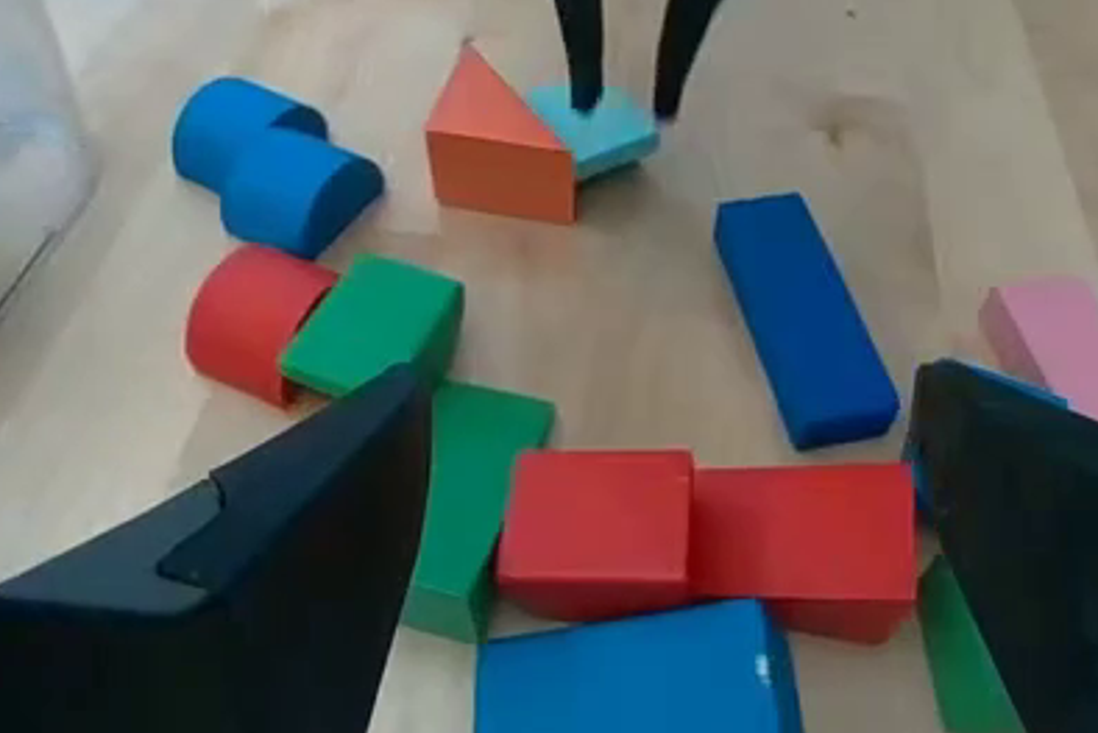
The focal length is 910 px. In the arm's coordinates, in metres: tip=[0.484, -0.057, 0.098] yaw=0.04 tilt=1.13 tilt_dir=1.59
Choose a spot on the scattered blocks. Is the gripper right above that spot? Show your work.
Scattered blocks: at (801, 313)
Going straight down, the gripper lands at: (624, 671)
Gap right in the image ≈ 0.046 m
Gap up in the image ≈ 0.086 m
Image right, in the arm's axes = (cos(yaw), sin(yaw)) = (cos(0.04), sin(0.04)) = (0.999, 0.040)
Image up, in the arm's axes = (-sin(yaw), cos(yaw)) = (-0.040, 0.999)
Move = gap right × image right + gap up × image up = 0.046 × (0.999, 0.040) + 0.086 × (-0.040, 0.999) = (0.043, 0.088) m
New position = tip + move = (0.484, -0.057) + (0.043, 0.088) = (0.527, 0.031) m
Distance to move = √(0.043² + 0.088²) = 0.098 m
Lined up (within 0.02 m)? 0.098 ≥ 0.02, so no
